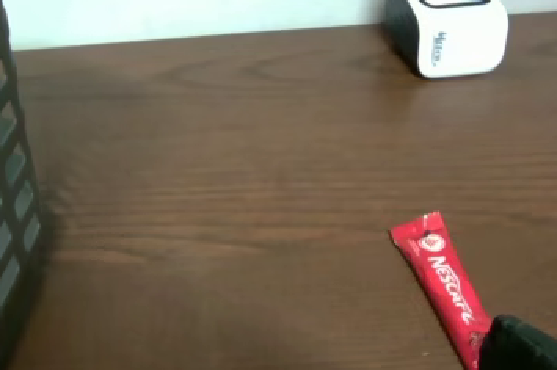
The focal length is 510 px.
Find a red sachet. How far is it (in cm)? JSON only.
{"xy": [421, 237], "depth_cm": 31.4}
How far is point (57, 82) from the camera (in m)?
0.520
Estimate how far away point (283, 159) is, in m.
0.403
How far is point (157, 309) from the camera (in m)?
0.293
